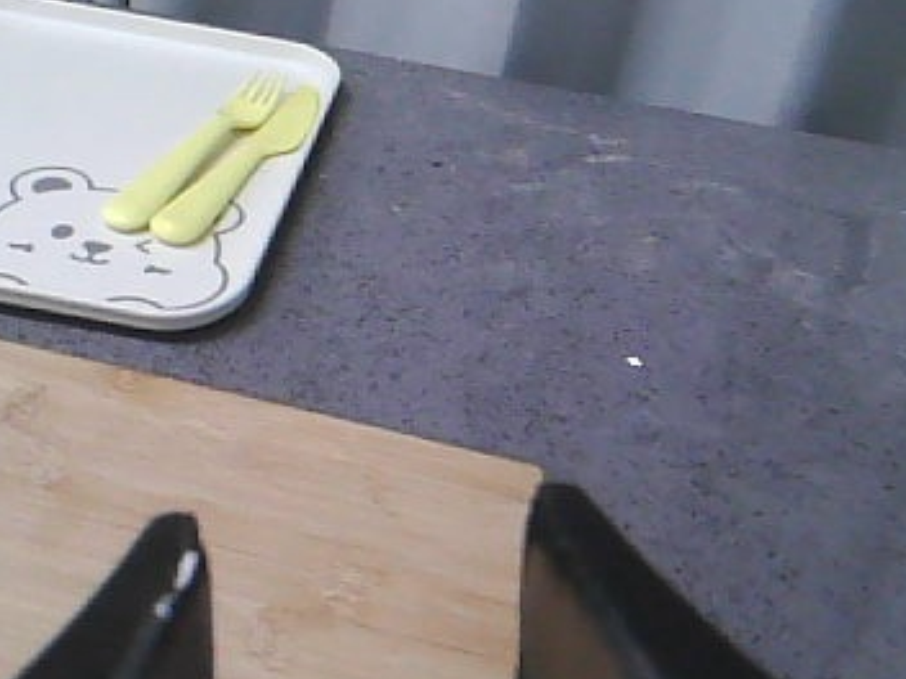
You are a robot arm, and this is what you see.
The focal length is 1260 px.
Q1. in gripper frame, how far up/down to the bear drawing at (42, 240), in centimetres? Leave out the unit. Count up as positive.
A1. -11

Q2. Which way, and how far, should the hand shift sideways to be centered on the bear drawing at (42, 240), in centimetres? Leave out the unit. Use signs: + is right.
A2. -13

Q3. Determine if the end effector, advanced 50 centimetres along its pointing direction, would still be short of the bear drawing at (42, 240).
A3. No

